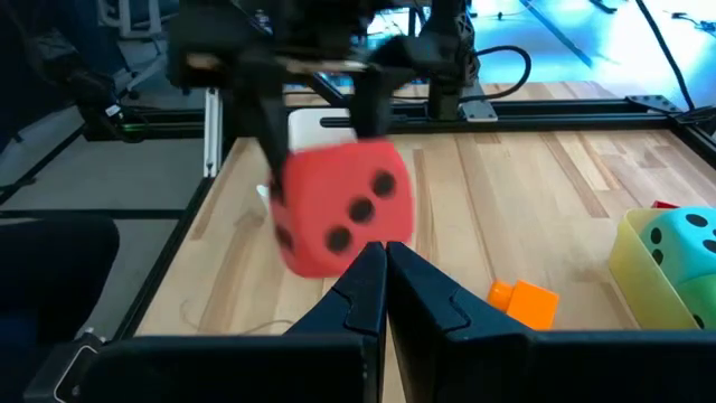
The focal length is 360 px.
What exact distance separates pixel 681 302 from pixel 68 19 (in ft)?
10.861

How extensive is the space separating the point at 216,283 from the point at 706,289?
0.457 m

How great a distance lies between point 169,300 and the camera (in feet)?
1.289

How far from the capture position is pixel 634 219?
1.212ft

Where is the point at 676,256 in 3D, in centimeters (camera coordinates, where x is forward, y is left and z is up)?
(32.3, -28.9, -5.2)

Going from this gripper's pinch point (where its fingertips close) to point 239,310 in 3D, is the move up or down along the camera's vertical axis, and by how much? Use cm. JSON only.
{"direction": "down", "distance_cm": 9.8}

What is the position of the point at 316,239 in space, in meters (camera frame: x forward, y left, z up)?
(0.216, 0.023, -0.024)

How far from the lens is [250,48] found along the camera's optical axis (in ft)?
0.671

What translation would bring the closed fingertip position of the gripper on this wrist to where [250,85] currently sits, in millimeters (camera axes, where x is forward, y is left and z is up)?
(107, 73, 86)

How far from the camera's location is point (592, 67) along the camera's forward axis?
2.700 meters

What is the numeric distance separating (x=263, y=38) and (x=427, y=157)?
39.1 centimetres

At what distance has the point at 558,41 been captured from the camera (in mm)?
3114

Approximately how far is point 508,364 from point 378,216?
0.180 meters

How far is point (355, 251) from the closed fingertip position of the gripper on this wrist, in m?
0.113

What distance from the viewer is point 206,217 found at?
0.487m

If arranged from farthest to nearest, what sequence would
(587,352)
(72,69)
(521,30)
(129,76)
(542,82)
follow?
(521,30)
(129,76)
(542,82)
(72,69)
(587,352)

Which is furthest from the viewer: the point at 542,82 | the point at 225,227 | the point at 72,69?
the point at 542,82

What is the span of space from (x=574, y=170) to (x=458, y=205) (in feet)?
0.629

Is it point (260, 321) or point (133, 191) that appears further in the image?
point (133, 191)

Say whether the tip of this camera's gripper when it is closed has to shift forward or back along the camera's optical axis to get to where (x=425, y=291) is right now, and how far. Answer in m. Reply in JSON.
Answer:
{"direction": "back", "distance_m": 0.035}

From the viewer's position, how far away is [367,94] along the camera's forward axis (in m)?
0.271

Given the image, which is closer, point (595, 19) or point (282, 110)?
point (282, 110)

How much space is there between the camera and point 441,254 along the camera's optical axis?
1.385ft

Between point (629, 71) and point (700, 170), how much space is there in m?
2.746

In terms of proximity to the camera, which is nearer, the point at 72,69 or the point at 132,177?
the point at 72,69

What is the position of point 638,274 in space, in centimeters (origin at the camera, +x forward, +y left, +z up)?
(34.5, -27.3, -7.3)

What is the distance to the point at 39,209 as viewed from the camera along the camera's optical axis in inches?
71.71
